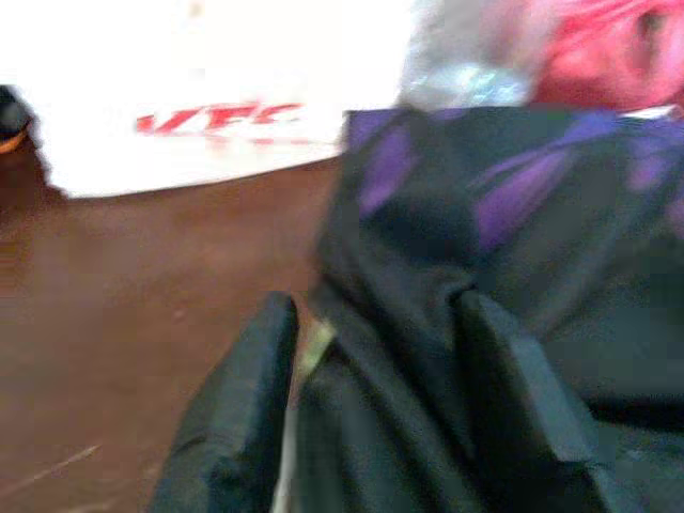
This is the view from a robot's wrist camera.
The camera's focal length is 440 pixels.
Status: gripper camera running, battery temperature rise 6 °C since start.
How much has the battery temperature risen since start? The battery temperature has risen by 6 °C since start.
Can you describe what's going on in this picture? Dark gripper fingers reach in from the bottom of a blurry view, up against a dark fabric item with purple areas on a brown surface. Behind it are a white item with red lettering, something clear and shiny, and something pinkish-red.
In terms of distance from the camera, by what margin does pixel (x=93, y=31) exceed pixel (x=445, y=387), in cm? 14.3 cm.
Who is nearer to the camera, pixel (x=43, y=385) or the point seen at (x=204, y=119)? Pixel (x=43, y=385).
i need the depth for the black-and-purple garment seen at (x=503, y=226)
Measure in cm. 11.5 cm.
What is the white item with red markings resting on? The brown surface
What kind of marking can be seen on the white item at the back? It has blurry red lettering printed on it.
